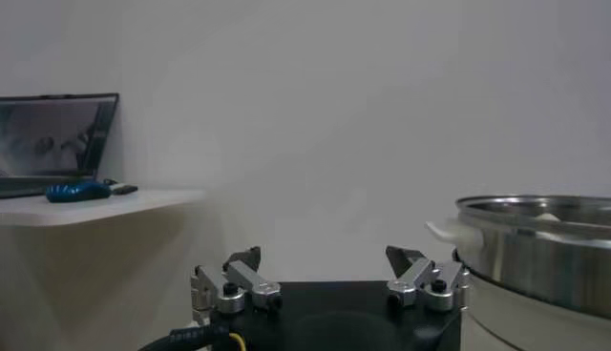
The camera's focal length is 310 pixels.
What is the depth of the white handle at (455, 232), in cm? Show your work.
True size ~ 6.6 cm
Edges: (431, 222), (483, 245)
Apparent size = sqrt((483 - 431)**2 + (245 - 222)**2) = 57 px
Distance = focal length * true size / apparent size = 310 * 6.6 / 57 = 35.9 cm
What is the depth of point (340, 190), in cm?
68.0
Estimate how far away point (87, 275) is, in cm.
79.8
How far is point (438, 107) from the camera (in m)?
0.635
